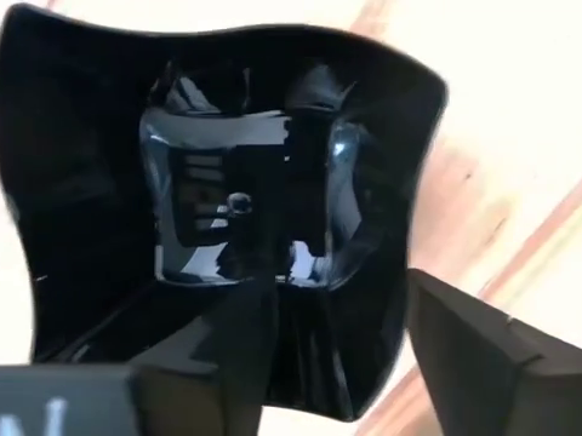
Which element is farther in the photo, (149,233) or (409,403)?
(409,403)

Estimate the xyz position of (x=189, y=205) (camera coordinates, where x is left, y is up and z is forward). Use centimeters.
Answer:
(2.8, 0.4, 11.2)

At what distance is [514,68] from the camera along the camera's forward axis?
10.1 centimetres

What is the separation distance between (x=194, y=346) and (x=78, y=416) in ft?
0.096

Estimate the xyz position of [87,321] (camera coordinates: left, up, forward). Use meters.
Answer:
(0.052, -0.027, 0.102)

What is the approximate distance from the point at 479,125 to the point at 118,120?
0.313 feet

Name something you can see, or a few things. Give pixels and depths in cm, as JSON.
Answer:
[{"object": "wavy-edged black plate", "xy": [220, 207], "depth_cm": 11.1}]

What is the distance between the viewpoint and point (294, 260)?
0.373 feet

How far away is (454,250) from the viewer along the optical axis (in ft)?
0.386

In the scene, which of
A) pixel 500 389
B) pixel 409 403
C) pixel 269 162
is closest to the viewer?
pixel 500 389

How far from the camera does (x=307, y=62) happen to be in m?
0.093

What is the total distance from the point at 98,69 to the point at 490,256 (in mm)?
117

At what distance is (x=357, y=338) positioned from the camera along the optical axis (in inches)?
4.03

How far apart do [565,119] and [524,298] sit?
5.6cm

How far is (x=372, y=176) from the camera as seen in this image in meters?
0.103

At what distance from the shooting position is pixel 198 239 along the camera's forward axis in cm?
11.4

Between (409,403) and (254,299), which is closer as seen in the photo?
(254,299)

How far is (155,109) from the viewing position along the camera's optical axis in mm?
103
